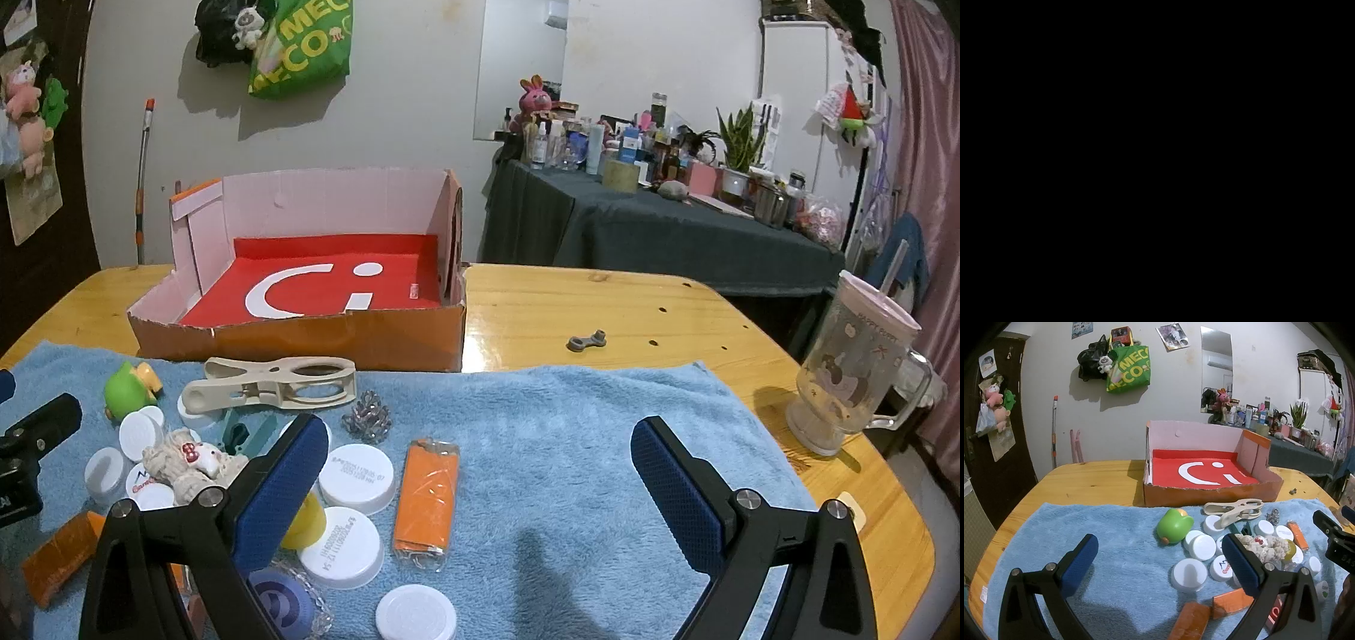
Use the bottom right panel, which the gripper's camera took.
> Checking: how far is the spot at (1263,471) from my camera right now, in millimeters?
312 millimeters
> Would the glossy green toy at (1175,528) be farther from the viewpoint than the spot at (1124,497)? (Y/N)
N
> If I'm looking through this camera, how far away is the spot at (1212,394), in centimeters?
98 centimeters
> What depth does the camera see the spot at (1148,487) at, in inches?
9 inches
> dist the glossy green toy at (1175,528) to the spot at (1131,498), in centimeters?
14 centimeters
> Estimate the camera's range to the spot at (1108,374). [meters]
0.82 meters
